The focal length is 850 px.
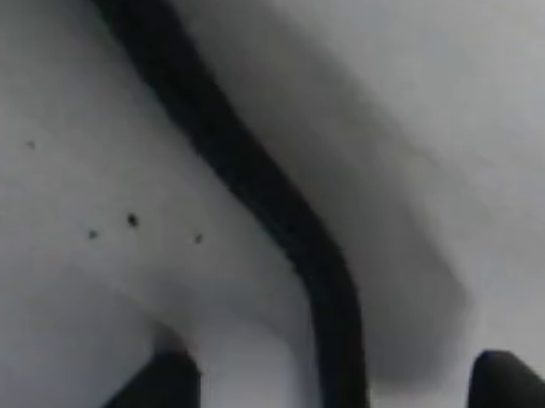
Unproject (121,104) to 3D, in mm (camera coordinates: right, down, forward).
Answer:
(-17, -11, 99)

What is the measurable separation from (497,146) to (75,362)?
64 mm

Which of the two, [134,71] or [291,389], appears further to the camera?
[291,389]

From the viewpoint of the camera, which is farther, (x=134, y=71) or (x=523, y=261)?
(x=523, y=261)

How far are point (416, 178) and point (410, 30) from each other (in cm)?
2.1

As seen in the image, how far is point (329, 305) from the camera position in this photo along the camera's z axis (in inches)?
4.72

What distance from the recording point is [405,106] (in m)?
0.105

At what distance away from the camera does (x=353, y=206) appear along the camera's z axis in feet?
0.367

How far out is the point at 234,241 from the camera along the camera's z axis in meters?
0.112

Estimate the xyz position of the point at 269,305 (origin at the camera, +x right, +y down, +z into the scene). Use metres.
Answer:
(0.000, 0.014, 0.119)

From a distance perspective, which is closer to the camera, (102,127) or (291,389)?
(102,127)

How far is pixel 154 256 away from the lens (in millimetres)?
111

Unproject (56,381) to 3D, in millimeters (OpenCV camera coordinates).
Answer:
(-30, 25, 120)

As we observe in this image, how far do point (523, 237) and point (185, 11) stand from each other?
0.189 ft

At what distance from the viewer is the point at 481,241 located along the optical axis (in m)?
0.118

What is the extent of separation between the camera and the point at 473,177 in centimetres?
11.2

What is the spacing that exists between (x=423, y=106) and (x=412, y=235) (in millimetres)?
20

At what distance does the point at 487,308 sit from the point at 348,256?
0.025m

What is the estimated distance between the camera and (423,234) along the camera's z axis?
0.380 feet

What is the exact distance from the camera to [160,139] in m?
0.102
